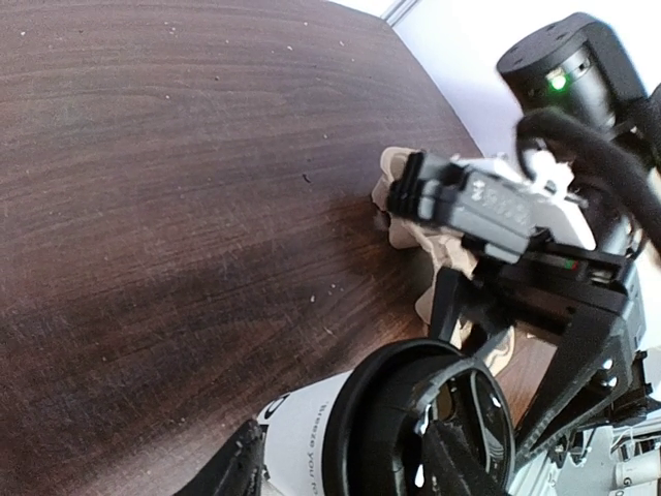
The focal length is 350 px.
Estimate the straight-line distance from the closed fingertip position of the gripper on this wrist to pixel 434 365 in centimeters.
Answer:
3.7

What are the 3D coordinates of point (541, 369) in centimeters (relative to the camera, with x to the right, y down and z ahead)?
(27.4, 15.1, 40.2)

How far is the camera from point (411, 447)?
90 mm

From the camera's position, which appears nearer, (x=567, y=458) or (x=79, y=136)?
(x=79, y=136)

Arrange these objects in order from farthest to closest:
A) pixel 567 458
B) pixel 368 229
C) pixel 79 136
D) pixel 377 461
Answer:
pixel 567 458
pixel 368 229
pixel 79 136
pixel 377 461

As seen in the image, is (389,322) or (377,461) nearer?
(377,461)

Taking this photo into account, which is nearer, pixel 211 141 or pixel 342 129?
pixel 211 141

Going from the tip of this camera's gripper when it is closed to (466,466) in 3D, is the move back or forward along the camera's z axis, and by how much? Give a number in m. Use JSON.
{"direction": "back", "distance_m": 0.027}

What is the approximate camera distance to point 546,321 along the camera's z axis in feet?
0.530

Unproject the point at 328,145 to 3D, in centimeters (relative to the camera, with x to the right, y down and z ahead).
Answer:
(-1.0, -10.6, 31.4)

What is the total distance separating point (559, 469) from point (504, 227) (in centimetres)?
43.9

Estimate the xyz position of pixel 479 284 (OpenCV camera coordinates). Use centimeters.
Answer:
(7.9, 1.5, 18.6)

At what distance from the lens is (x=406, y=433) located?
89 millimetres

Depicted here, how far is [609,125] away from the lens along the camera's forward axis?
13.0 centimetres

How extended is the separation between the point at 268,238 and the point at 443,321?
0.423 feet

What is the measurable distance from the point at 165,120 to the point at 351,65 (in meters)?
0.281

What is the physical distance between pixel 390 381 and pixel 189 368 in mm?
122

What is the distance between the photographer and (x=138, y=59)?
223mm

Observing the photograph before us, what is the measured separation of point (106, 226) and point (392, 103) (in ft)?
1.239

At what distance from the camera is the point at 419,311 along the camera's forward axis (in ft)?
0.964

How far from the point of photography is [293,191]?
0.266 metres

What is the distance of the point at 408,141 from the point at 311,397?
0.350 metres

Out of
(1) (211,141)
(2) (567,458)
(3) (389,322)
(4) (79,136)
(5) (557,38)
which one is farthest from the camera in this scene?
(2) (567,458)

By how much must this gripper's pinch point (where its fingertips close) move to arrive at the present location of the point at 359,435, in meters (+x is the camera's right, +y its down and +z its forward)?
(0.005, 0.000, 0.001)

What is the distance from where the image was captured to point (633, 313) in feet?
0.350

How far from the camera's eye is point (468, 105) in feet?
1.944

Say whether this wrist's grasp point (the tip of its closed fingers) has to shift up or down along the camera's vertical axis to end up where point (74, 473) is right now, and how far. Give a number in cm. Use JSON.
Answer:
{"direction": "down", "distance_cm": 5.2}
